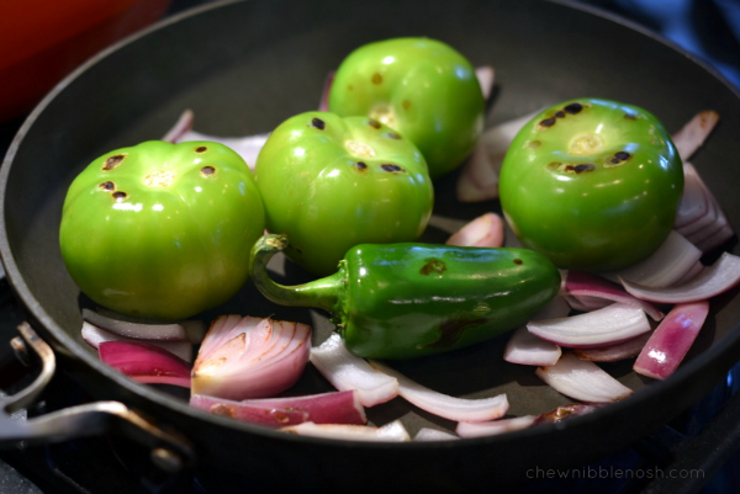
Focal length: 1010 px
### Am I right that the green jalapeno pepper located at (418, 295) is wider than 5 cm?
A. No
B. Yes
A

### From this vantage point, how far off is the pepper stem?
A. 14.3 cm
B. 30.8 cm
B

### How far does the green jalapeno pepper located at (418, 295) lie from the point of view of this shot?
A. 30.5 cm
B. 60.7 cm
A

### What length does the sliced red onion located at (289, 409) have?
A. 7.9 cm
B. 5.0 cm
B

